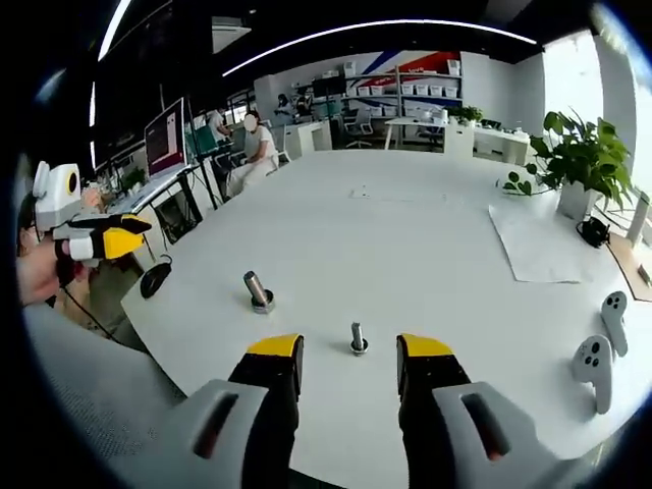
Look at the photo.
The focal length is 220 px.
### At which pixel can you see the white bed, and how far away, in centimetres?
I can't tell, because I don't see any white bed.

### Point to the thick stud.
258,290

### Point to the thin bolt, then give the depth in centimetres.
358,337, 21.4 centimetres

### The point at 270,392 or the point at 333,67: which one is nearer the camera?
the point at 270,392

